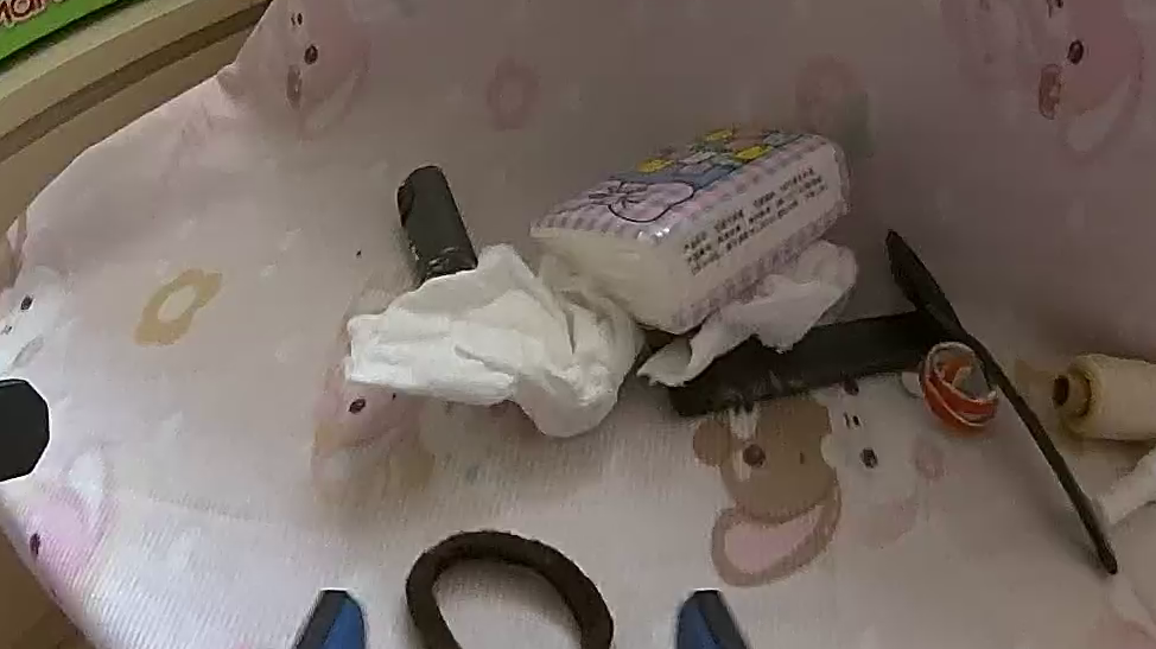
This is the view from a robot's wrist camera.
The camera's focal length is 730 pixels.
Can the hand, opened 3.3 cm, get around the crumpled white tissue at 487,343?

no

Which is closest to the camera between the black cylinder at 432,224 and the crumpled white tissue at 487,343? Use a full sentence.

Of the black cylinder at 432,224 and the crumpled white tissue at 487,343, nearest the camera position is the crumpled white tissue.

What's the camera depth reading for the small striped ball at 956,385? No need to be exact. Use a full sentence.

In this image, the depth of the small striped ball at 956,385 is roughly 17 cm.

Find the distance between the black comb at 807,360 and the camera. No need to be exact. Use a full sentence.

From where the picture was taken, the black comb at 807,360 is about 18 cm away.

